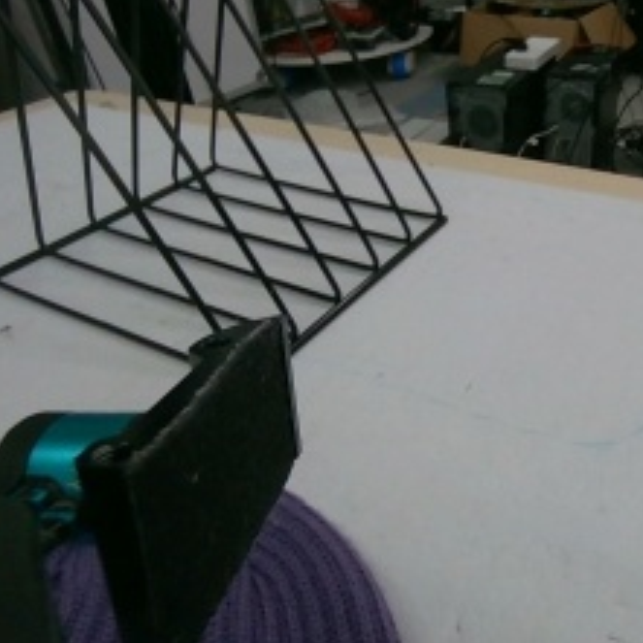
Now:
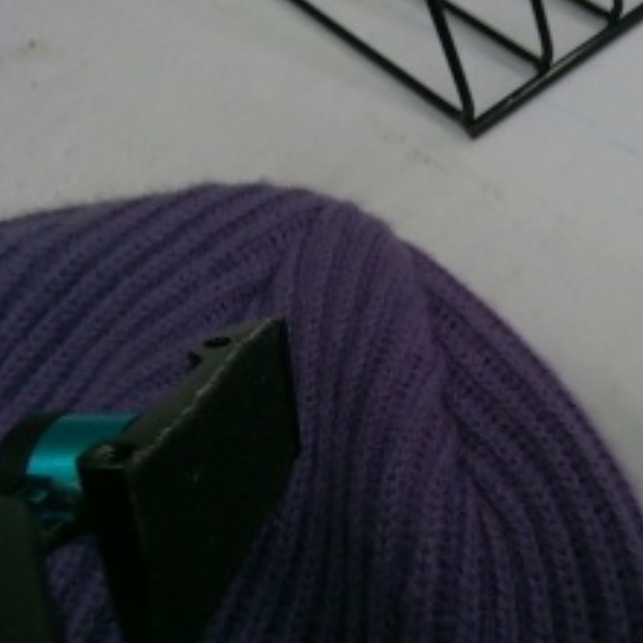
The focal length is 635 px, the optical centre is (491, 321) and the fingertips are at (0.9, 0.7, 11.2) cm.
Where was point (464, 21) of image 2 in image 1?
[226, 317]
